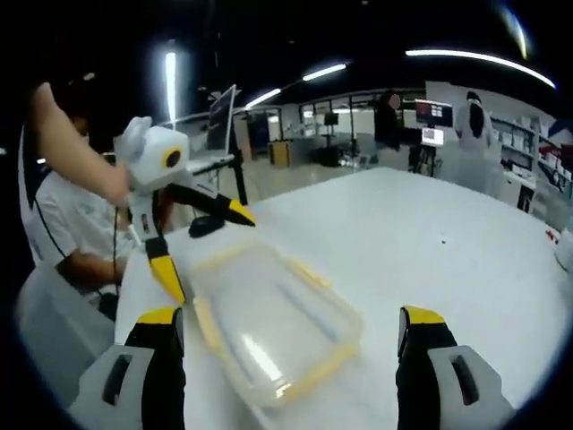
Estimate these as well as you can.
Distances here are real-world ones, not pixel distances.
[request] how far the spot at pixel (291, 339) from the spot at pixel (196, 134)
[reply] Straight line: 537.6 cm.
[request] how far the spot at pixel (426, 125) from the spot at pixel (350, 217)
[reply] Straight line: 288.3 cm.
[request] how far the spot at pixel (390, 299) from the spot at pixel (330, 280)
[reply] Straight line: 9.3 cm.
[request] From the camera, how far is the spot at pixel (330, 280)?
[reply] It's about 26.4 cm away.
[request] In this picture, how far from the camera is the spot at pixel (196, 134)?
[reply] Estimated at 428.0 cm.
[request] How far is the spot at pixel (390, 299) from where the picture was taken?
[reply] 21.2 cm or so.
